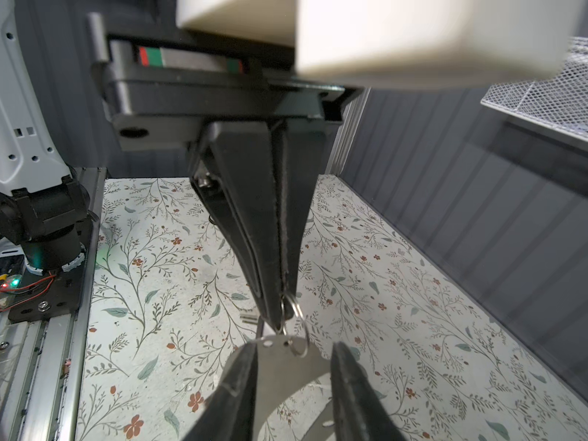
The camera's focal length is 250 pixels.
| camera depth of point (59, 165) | 12.4in |
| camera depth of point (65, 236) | 14.5in |
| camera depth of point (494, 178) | 21.4in |
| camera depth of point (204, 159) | 3.6in |
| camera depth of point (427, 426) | 13.6in |
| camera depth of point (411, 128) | 27.6in |
